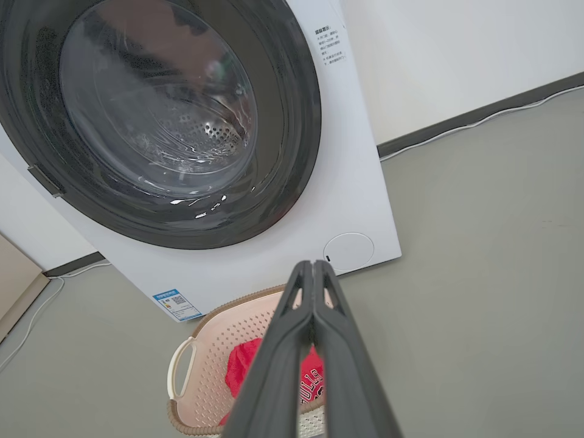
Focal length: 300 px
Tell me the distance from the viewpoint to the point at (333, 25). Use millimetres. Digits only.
440

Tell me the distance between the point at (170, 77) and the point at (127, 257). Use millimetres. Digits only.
394

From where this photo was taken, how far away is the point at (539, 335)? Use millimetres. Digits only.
436

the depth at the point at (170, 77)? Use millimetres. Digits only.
510

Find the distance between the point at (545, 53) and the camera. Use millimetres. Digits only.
984

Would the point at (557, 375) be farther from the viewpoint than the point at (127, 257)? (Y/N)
N

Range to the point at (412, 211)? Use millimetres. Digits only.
822

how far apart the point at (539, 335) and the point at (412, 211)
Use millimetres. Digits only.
441

